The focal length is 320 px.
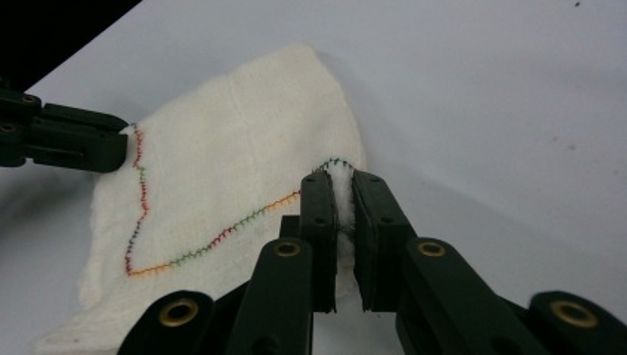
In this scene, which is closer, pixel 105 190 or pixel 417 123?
pixel 417 123

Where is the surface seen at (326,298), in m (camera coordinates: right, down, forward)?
(0.003, 0.029, 0.077)

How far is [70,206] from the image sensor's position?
7.37 inches

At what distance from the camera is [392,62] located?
16.7 centimetres

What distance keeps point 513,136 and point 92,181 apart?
224 mm

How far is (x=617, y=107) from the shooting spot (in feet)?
0.388

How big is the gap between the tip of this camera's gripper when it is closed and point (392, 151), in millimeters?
40

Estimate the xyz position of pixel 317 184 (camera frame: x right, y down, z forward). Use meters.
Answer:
(0.001, 0.002, 0.092)

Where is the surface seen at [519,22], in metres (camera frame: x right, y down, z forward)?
(0.100, -0.075, 0.154)

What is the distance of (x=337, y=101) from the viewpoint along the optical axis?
0.142m

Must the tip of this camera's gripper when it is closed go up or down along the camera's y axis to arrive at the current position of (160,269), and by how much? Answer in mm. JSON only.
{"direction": "down", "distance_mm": 26}

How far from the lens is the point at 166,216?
13.1 centimetres

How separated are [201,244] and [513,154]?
0.119m

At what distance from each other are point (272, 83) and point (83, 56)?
9.56 inches

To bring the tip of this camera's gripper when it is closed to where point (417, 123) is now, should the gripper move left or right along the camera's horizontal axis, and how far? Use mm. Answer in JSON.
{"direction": "right", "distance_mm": 38}

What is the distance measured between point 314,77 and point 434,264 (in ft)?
0.395

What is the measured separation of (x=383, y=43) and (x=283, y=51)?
0.183 ft

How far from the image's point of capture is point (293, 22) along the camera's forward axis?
0.709ft

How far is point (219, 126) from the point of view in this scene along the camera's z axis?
0.525 ft

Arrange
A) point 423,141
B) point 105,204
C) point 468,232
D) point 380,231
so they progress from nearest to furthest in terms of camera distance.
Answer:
point 380,231
point 468,232
point 423,141
point 105,204

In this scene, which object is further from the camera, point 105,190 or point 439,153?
point 105,190

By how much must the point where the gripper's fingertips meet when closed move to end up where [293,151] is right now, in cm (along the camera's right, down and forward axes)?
(-1.6, -1.6, 0.8)

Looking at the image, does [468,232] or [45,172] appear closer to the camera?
[468,232]

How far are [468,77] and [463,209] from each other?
0.219 feet

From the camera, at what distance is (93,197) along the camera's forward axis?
0.171m

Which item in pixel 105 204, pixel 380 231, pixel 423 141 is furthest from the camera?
pixel 105 204

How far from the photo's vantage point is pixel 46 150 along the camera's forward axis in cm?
15.3
